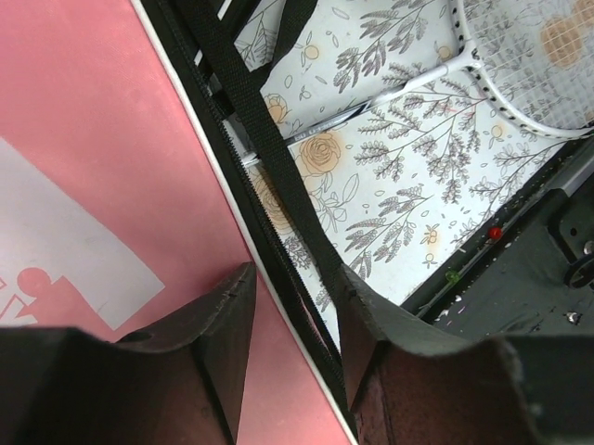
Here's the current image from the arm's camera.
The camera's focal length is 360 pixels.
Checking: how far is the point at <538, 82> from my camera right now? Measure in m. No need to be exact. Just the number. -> 0.28
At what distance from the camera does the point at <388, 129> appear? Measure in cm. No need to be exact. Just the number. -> 24
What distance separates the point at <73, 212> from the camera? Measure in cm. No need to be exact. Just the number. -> 12
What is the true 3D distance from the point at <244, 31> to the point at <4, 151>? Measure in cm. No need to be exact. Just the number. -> 16
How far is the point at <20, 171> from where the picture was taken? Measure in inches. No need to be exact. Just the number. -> 5
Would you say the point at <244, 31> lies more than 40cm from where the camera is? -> no
